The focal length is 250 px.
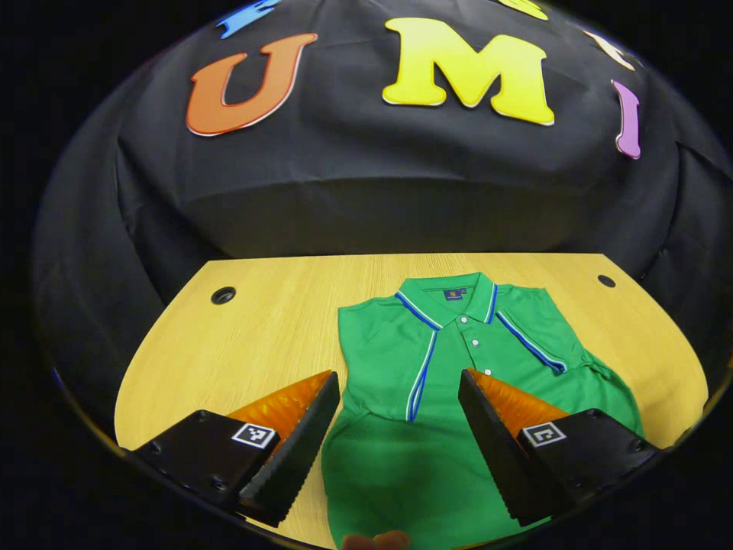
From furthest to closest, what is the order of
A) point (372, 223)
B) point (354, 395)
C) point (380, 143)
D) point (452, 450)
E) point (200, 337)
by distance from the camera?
point (372, 223) > point (380, 143) > point (200, 337) > point (354, 395) > point (452, 450)

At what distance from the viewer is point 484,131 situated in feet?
1.05

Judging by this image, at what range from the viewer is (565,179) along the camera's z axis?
0.34 m

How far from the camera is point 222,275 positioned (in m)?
0.46

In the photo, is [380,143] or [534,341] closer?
[534,341]

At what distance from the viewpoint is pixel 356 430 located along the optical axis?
0.19 m

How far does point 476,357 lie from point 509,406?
0.583 feet

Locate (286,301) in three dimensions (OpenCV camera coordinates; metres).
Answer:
(-0.133, 0.048, 0.387)

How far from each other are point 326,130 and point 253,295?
0.35m

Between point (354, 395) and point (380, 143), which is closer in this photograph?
point (354, 395)

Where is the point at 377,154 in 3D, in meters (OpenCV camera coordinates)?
(0.012, -0.231, 0.367)

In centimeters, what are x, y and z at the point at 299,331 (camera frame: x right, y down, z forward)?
(-9.5, 8.7, 32.2)

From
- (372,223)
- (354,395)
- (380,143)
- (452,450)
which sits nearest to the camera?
(452,450)

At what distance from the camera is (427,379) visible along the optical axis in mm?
233

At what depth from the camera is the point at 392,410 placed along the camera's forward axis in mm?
202

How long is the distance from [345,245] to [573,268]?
49.8cm

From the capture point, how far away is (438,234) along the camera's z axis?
1.492 ft

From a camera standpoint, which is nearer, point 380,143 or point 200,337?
point 200,337

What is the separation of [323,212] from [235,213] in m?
0.19

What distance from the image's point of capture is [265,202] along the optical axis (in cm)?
42.6

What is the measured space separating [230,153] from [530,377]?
24.70 inches

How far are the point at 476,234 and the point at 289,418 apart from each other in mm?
472

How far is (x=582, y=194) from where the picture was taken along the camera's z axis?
0.35m
